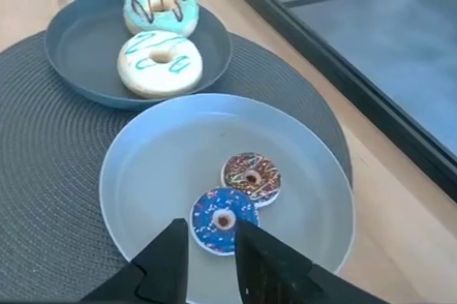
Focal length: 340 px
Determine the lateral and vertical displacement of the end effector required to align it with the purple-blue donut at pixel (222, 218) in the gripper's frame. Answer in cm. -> 2.0 right, 5.1 down
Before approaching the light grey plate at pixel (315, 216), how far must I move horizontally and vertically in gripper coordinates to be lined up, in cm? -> 9.7 right, 6.1 down
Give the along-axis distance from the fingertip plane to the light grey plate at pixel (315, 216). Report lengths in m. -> 0.145
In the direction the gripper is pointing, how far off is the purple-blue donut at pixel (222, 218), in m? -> 0.121
